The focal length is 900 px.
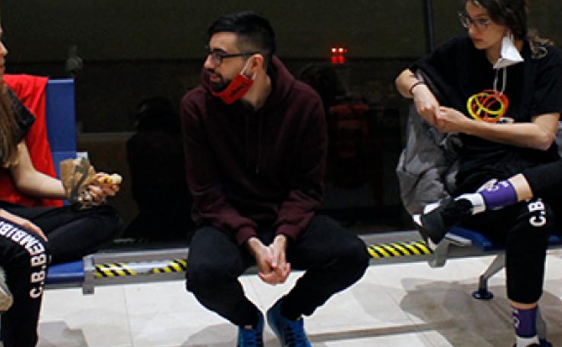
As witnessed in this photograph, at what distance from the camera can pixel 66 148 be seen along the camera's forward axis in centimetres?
337

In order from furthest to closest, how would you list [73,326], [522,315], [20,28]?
[20,28] → [73,326] → [522,315]

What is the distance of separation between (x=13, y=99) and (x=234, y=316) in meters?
1.05

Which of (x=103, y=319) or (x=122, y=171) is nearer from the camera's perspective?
(x=103, y=319)

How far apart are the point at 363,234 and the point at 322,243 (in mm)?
1775

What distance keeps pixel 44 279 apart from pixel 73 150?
773 mm

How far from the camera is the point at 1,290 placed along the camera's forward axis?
8.44ft

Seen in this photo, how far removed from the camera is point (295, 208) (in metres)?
3.05

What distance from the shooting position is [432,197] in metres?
3.23

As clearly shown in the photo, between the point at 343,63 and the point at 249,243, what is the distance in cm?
197

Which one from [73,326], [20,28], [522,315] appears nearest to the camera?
[522,315]

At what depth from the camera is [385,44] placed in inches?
186

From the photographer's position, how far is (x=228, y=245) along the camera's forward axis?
9.75ft

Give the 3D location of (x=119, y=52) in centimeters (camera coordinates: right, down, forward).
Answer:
(-78, -59, 445)

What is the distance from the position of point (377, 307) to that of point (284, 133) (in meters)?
1.05

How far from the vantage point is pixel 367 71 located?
473 cm

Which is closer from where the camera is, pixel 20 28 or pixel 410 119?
pixel 410 119

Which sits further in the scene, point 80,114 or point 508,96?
point 80,114

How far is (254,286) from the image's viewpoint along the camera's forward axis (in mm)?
4095

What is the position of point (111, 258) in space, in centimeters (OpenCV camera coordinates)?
(-82, 41, 442)

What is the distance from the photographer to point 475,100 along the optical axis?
3207mm

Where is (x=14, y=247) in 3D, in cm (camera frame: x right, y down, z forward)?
(-77, 21, 265)

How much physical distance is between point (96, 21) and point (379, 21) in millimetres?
1436
